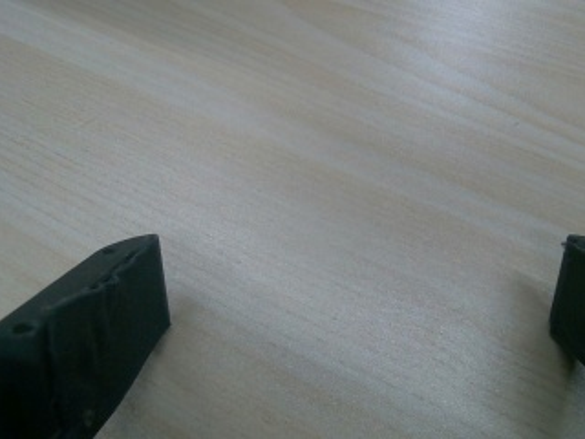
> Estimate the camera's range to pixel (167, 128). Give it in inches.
Around 5.2 inches.
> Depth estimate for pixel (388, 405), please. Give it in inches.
It's roughly 3.7 inches from the lens.
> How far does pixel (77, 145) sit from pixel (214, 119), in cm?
Straight line: 4.4 centimeters.
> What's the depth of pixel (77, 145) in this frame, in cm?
It's roughly 13.3 centimeters from the lens.
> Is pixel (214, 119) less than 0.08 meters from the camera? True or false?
false
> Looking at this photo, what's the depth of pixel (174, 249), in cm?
11.5 centimeters from the camera.
